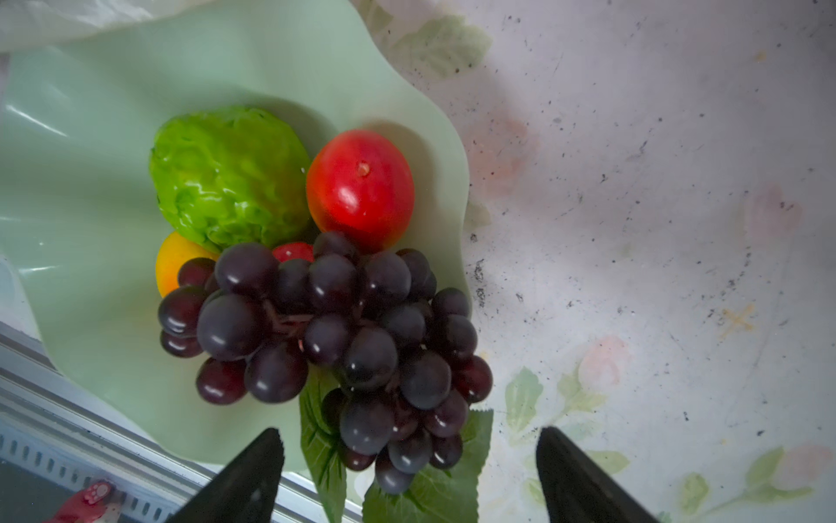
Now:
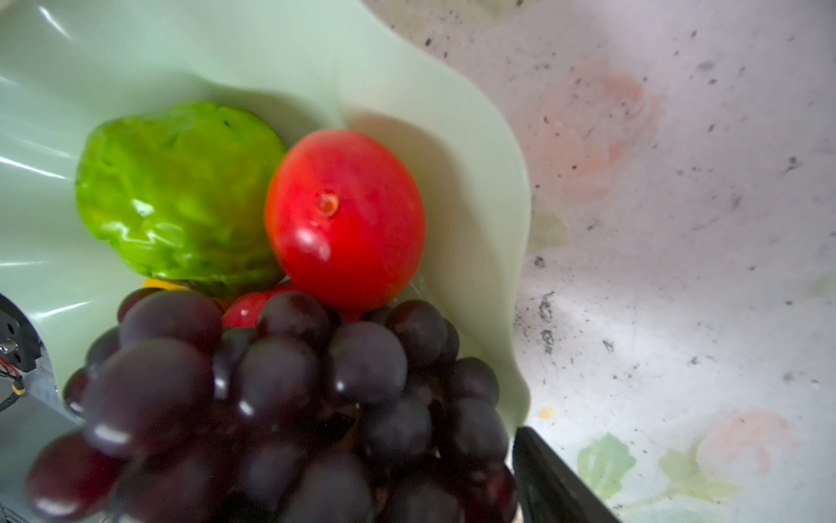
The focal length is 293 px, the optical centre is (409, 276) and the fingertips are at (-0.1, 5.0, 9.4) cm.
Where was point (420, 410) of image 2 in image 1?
[419, 314]
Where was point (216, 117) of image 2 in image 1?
[252, 112]
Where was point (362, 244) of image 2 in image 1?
[380, 200]
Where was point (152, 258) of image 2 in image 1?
[218, 209]
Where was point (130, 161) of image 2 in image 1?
[206, 135]
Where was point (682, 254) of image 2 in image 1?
[556, 231]
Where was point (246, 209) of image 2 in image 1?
[283, 173]
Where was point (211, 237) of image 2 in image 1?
[262, 191]
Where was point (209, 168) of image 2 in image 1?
[258, 142]
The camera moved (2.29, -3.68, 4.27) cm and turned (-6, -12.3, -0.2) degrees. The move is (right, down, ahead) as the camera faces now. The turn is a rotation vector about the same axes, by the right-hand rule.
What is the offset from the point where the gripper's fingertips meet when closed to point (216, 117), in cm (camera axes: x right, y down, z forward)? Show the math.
In image 1: (252, 112)
Lens distortion: small
Without the rotation = (252, 112) rotated by (6, 12.3, 0.2) degrees = (319, 85)
Disparity in x = 319 - 216 = 103 px
Pixels from centre = 319 - 409 = -90 px
Depth = (focal length * move right - pixels from centre * move ahead) / disparity = (293 * 2.29 - (-90) * 4.27) / 103 = (670.97 - (-384.3)) / 103 = 1055.27 / 103 = 10.2 cm
Right of the camera: about -6.7 cm
Down from the camera: about -5.2 cm
Offset = (right, down, depth) - fingertips = (-6.7, -5.2, 10.2) - (-0.1, 5.0, 9.4) = (-6.6, -10.2, 0.8) cm
Is that point where the fingertips would close? no
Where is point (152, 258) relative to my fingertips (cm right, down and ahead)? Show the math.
In image 1: (218, 209)
Lens distortion: small
Without the rotation = (218, 209) rotated by (6, 12.3, 0.2) degrees = (294, 184)
Disparity in x = 294 - 152 = 142 px
Pixels from centre = 294 - 409 = -115 px
Depth = (focal length * move right - pixels from centre * move ahead) / disparity = (293 * 2.29 - (-115) * 4.27) / 142 = (670.97 - (-491.05)) / 142 = 1162.02 / 142 = 8.2 cm
Right of the camera = (x - centre x) * depth / focal length = (152 - 409) * 8.2 / 293 = -7.2 cm
Down from the camera = (y - centre y) * depth / focal length = (258 - 276) * 8.2 / 293 = -0.5 cm
Offset = (right, down, depth) - fingertips = (-7.2, -0.5, 8.2) - (-0.1, 5.0, 9.4) = (-7.1, -5.5, -1.2) cm
Is that point where the fingertips would close? no
